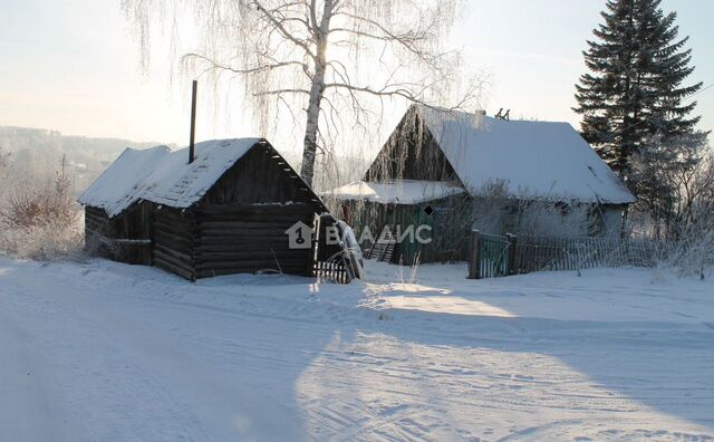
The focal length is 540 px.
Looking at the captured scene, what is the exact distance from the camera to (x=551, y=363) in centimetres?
713

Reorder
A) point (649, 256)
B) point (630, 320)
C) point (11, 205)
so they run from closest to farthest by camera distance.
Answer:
point (630, 320) < point (649, 256) < point (11, 205)

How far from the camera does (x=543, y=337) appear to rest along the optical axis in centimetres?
831

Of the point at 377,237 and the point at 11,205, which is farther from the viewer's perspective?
the point at 11,205

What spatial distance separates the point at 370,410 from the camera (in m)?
5.46

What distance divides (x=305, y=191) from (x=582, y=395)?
9150 mm

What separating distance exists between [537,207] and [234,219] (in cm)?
1268

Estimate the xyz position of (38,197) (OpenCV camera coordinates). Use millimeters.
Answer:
(-15432, -1162, 26266)

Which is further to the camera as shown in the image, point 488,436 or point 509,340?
point 509,340

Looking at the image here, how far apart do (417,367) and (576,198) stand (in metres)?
18.0

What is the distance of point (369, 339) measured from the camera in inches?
316

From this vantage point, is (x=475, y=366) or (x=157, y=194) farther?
(x=157, y=194)

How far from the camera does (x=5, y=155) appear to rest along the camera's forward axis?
4609cm

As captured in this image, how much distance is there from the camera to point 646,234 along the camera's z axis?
24828mm

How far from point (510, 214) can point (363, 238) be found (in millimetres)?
5897

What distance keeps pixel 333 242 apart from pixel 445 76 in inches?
207

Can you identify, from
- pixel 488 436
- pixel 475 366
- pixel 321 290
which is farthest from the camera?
pixel 321 290

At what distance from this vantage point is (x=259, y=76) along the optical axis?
13.6 m

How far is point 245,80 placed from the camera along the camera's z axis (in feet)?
44.7

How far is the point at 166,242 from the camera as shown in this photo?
14117 millimetres

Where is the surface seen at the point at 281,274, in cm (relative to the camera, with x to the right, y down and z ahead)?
(-186, 131, 1341)

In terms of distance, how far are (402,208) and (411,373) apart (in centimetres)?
1443

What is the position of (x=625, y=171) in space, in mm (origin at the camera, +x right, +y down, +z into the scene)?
(13881, -2568, 28047)
